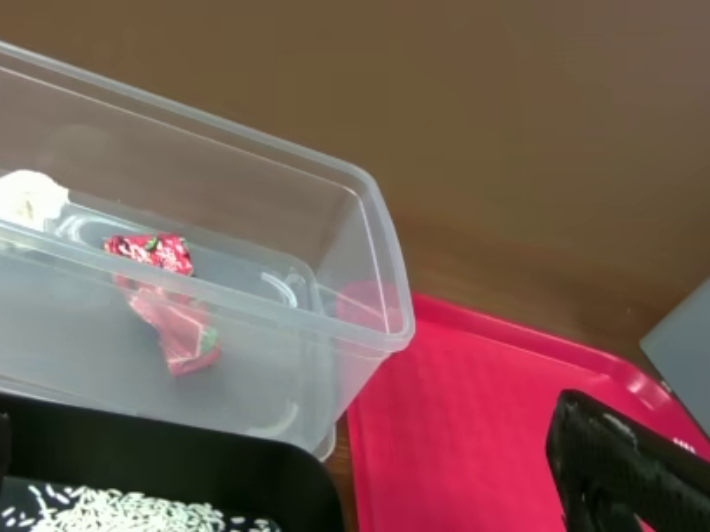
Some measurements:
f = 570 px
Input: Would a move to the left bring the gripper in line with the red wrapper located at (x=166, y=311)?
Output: yes
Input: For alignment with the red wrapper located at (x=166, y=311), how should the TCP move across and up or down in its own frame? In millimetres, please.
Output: 47 millimetres left and 67 millimetres down
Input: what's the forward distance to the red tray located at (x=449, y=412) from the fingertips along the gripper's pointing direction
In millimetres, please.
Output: 208 millimetres
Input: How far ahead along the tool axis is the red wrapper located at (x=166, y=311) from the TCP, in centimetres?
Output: 12.6 centimetres
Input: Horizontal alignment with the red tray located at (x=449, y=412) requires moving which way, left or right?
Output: right
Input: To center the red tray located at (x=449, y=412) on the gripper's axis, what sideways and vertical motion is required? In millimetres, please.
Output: 113 millimetres right and 206 millimetres down
